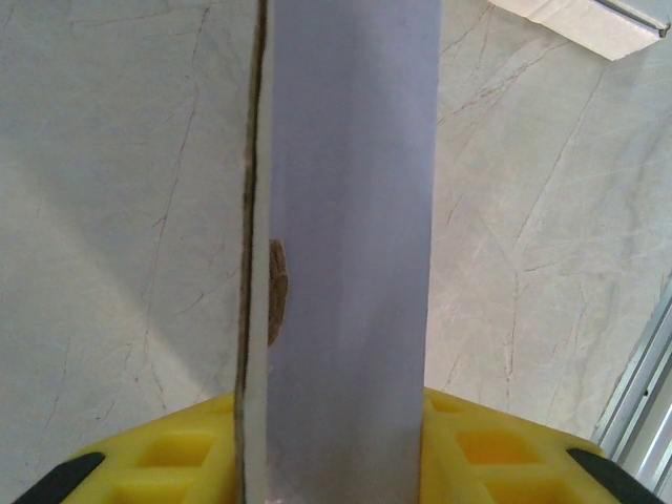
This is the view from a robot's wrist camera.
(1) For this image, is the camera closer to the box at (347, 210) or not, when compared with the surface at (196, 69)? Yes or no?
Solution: Yes
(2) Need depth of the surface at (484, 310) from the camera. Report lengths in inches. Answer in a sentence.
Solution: The distance from the camera to the surface at (484, 310) is 8.4 inches.
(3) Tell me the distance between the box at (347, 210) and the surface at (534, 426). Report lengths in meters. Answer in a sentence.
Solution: The surface at (534, 426) lies at a distance from the box at (347, 210) of about 0.050 meters.
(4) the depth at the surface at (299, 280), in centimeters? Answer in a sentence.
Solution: The range from the camera to the surface at (299, 280) is 6.3 centimeters.
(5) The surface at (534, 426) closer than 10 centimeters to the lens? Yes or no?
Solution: Yes
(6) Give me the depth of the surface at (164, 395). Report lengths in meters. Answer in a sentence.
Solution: In this image, the depth of the surface at (164, 395) is roughly 0.193 meters.
